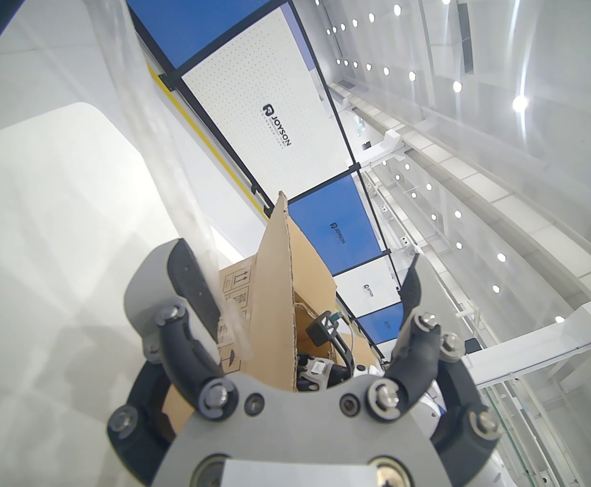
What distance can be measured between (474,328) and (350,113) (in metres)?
9.777

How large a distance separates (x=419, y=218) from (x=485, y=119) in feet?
13.263

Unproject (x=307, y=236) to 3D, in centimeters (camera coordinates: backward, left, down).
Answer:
(-293.8, -16.6, -9.3)

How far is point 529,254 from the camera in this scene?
562.9 centimetres

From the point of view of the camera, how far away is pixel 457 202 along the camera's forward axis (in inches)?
292.72

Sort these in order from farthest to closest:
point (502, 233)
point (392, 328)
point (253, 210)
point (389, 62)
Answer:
point (389, 62) → point (502, 233) → point (392, 328) → point (253, 210)

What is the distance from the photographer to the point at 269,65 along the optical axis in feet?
5.773

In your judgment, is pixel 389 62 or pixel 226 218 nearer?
pixel 226 218

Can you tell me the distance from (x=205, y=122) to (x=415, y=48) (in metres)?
8.842

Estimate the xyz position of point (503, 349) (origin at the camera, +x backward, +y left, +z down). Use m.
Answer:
(-5.058, -5.090, 2.620)

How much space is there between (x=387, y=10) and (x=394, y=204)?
6.983 metres

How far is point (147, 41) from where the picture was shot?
1.629 metres

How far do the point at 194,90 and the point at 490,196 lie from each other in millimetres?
7947

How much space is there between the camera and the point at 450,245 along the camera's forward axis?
8.507 metres

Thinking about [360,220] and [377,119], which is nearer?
[360,220]

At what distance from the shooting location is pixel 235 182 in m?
2.232

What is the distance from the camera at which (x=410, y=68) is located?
770.4 centimetres

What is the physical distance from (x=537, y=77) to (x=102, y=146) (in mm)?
7639

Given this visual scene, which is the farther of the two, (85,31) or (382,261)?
(382,261)

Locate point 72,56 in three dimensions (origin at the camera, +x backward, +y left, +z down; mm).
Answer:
(-1083, 1154, -962)

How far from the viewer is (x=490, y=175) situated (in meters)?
6.567

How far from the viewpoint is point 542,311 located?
5.463m

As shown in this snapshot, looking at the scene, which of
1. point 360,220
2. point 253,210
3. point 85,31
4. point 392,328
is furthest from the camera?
point 392,328
